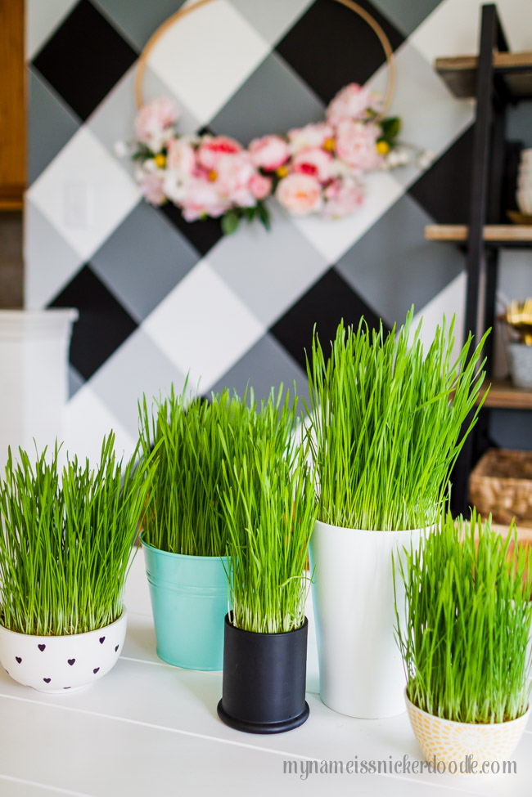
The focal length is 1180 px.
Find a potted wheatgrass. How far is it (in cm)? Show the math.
Pixel: (376, 491)
Opposite edges: (347, 714), (412, 308)
Span in pixels = √((412 - 347)² + (714 - 308)²) = 411 px
True span ≈ 41.9 cm
Distance from the camera = focal length · true span / span in pixels = 1180 · 41.9 / 411 = 120.3 cm
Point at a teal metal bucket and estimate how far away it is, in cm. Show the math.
Pixel: (188, 606)
Opposite edges: (177, 554), (201, 669)
Span in pixels = √((201 - 177)² + (669 - 554)²) = 117 px
True span ≈ 13.0 cm
Distance from the camera = focal length · true span / span in pixels = 1180 · 13.0 / 117 = 131.1 cm
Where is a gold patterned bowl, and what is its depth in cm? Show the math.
Pixel: (466, 741)
Opposite edges: (415, 735), (515, 748)
Span in pixels = √((515 - 415)² + (748 - 735)²) = 101 px
True span ≈ 9.5 cm
Distance from the camera = focal length · true span / span in pixels = 1180 · 9.5 / 101 = 111.0 cm
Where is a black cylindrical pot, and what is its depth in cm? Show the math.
Pixel: (263, 679)
Opposite edges: (261, 732), (266, 633)
Span in pixels = √((266 - 261)² + (732 - 633)²) = 99 px
True span ≈ 9.9 cm
Distance from the camera = focal length · true span / span in pixels = 1180 · 9.9 / 99 = 118.0 cm
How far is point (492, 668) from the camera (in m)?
1.083
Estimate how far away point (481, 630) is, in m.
1.079
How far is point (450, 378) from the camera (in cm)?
118.9
